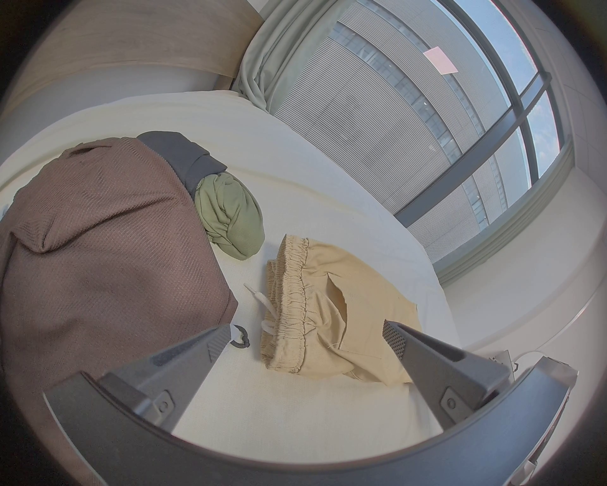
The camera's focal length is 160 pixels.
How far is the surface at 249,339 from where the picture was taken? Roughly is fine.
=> Looks like 0.16 m.
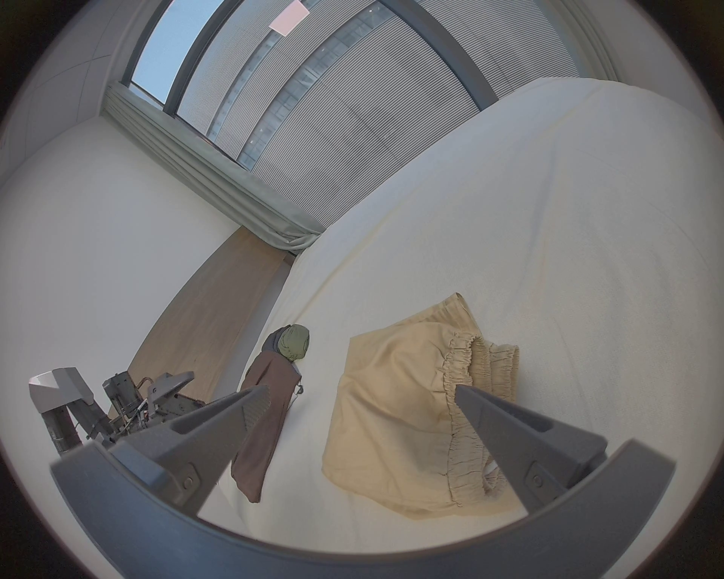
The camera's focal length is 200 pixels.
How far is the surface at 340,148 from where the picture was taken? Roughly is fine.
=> Looks like 1.02 m.
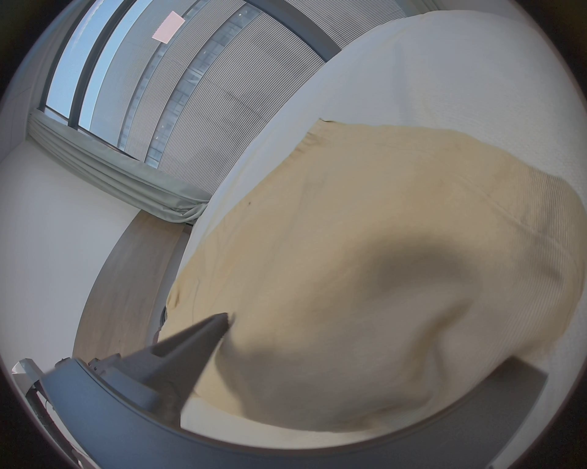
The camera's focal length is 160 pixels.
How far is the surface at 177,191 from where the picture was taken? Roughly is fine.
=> Looks like 0.96 m.
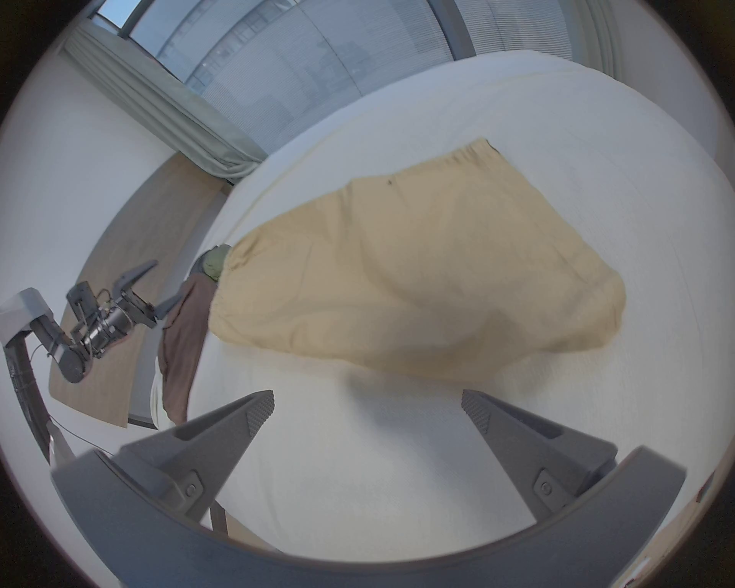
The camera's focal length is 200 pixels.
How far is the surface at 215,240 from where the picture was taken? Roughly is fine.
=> Looks like 0.66 m.
